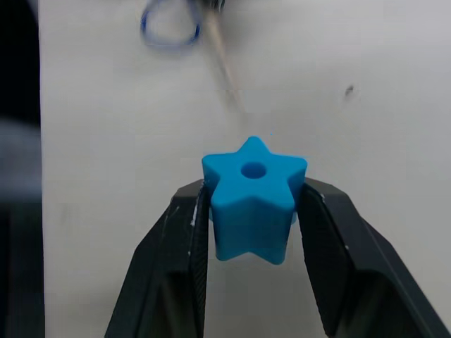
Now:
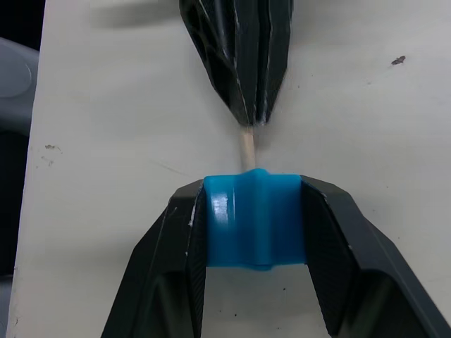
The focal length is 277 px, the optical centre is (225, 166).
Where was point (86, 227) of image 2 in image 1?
[100, 265]
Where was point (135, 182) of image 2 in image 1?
[142, 217]
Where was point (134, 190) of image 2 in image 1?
[141, 224]
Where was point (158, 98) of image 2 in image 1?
[152, 142]
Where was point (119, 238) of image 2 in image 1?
hidden
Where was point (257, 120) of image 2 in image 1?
moved
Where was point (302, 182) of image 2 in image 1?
on the gripper
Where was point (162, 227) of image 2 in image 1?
on the gripper
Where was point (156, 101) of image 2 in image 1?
[151, 145]
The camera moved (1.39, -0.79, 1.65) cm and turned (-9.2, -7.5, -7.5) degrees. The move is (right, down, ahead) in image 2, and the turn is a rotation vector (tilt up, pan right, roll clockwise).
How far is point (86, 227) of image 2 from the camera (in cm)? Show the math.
Same point in image 1: (100, 265)
Lens distortion: small
Without the rotation = (100, 265) rotated by (9.2, 7.5, 7.5) degrees = (137, 201)
Disparity in x = 137 - 86 = 51 px
Pixels from centre = 137 - 225 = -88 px
Depth = (focal length · move right - pixels from centre · move ahead) / disparity = (277 · 1.39 - (-88) · 1.65) / 51 = (385.03 - (-145.2)) / 51 = 530.23 / 51 = 10.4 cm
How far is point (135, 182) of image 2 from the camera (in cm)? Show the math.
Same point in image 1: (142, 217)
Lens distortion: small
Without the rotation = (142, 217) rotated by (9.2, 7.5, 7.5) degrees = (178, 163)
Disparity in x = 178 - 135 = 43 px
Pixels from centre = 178 - 225 = -47 px
Depth = (focal length · move right - pixels from centre · move ahead) / disparity = (277 · 1.39 - (-47) · 1.65) / 43 = (385.03 - (-77.55)) / 43 = 462.58 / 43 = 10.8 cm
